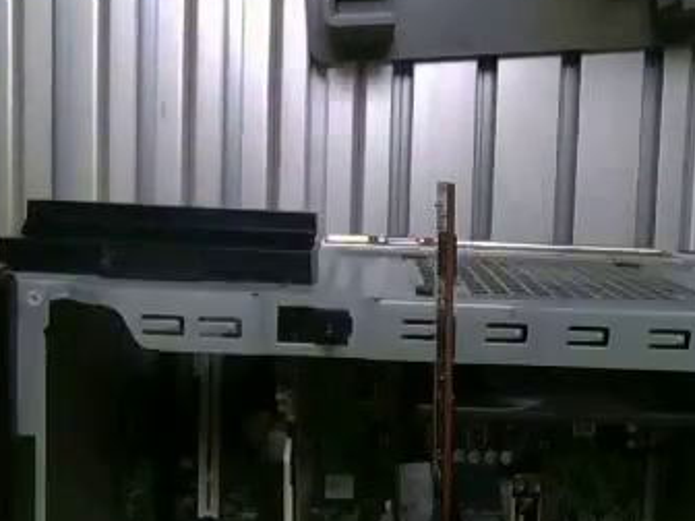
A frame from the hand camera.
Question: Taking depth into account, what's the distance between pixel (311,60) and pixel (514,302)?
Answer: 0.196m

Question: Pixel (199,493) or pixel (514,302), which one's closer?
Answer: pixel (514,302)

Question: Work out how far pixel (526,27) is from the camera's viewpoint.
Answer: 0.368m

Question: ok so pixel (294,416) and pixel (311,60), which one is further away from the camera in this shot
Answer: pixel (311,60)

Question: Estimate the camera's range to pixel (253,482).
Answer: 0.383m

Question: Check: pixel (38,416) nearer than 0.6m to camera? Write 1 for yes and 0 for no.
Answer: 1

